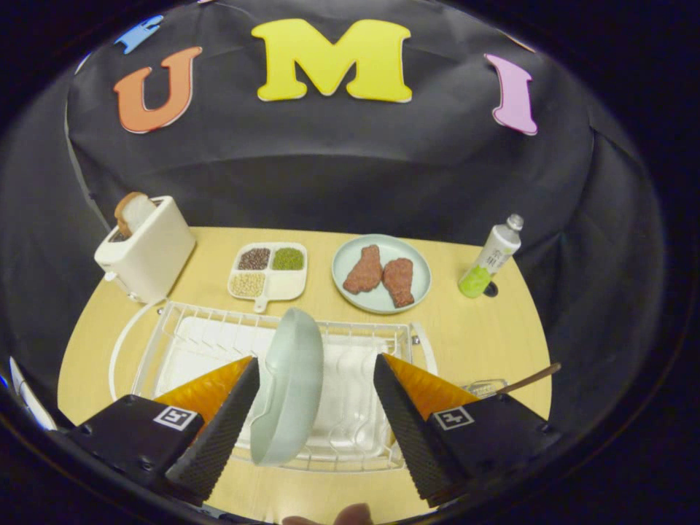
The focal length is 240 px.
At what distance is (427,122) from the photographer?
454mm

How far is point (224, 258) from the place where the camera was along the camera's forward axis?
0.51 m

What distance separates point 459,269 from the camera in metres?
0.54

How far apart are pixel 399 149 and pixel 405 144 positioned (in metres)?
0.02

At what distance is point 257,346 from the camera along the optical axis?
1.125ft

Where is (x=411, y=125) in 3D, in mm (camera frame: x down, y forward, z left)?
(-383, 466, -164)

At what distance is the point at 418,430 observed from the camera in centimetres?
6.5

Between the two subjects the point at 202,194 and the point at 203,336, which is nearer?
the point at 203,336

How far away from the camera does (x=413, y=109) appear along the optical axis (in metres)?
0.43

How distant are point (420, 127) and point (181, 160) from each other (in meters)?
0.65

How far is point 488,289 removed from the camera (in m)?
0.49

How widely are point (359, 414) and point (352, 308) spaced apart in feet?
0.73

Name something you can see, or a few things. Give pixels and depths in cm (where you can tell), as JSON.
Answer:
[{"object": "light wood table", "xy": [472, 328], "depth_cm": 41.3}, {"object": "white wire rack", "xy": [168, 343]}, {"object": "wire basket", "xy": [342, 455]}, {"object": "pale plate", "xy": [288, 390]}, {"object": "white toaster", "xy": [146, 249], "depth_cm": 32.7}, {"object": "white divided dish", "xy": [269, 271], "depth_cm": 47.4}]

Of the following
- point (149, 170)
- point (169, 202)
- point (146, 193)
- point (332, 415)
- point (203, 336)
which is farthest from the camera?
point (146, 193)

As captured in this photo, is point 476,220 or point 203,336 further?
point 476,220

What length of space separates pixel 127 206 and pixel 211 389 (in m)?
0.49

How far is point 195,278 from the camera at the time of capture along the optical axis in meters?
0.45

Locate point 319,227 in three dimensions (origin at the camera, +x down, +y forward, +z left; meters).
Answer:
(-0.123, 0.714, 0.091)
